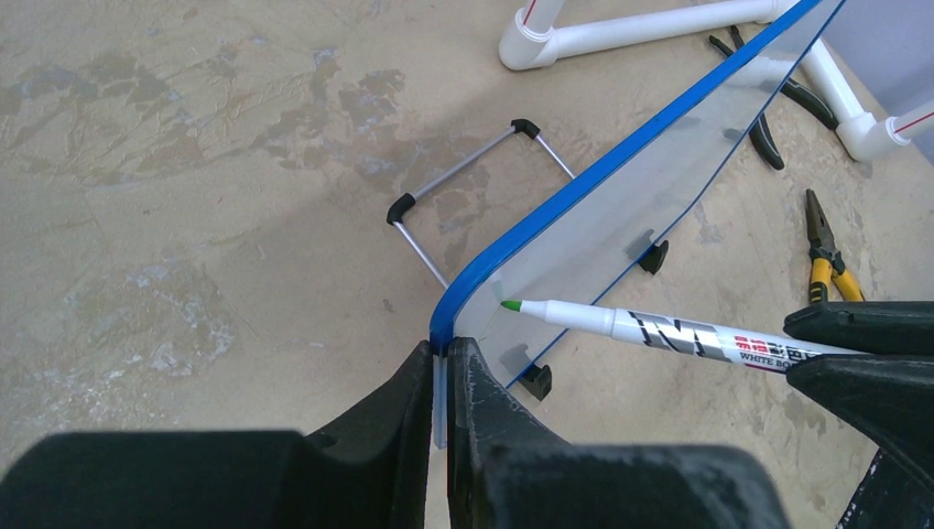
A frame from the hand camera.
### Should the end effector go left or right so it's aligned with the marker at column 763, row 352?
right

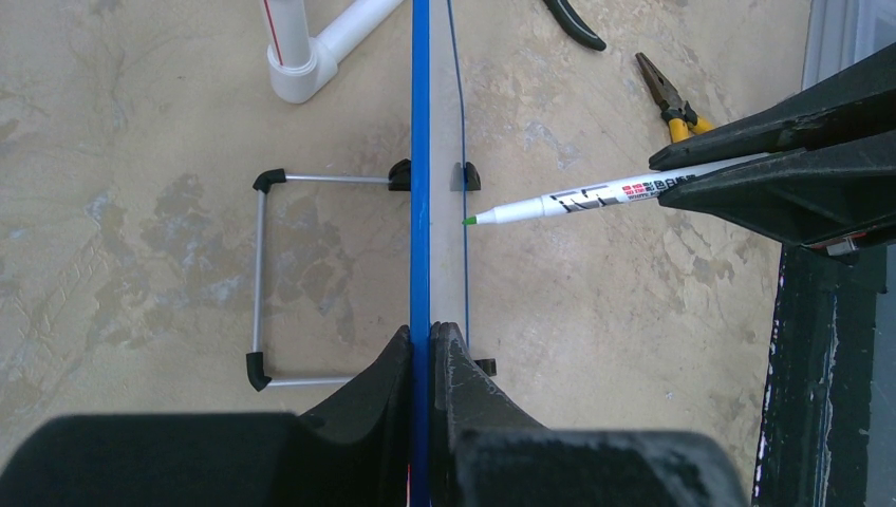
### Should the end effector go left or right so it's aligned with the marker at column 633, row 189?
right

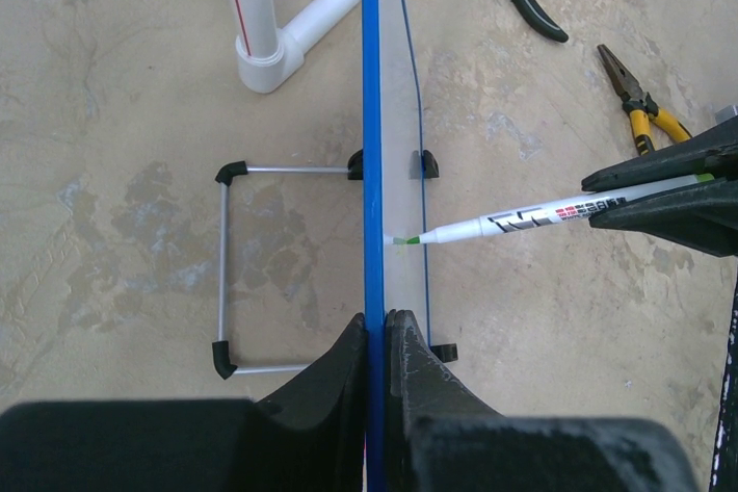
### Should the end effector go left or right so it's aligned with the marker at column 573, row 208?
right

